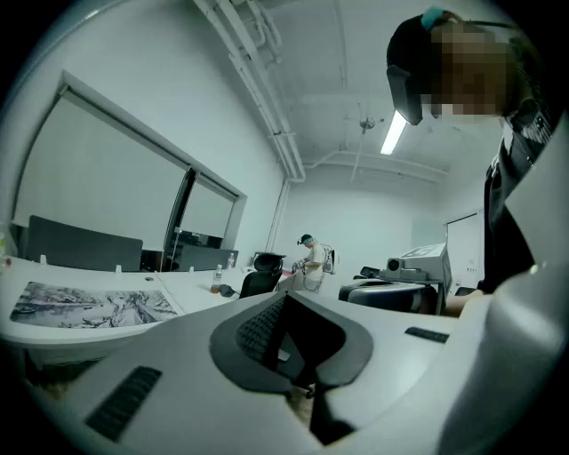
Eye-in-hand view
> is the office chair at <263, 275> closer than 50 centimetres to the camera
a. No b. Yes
a
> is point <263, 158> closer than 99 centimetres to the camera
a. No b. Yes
a
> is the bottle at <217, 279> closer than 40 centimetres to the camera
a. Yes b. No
b
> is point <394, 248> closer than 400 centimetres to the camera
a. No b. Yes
b
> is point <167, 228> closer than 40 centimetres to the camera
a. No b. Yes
a
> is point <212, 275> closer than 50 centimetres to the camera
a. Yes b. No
b
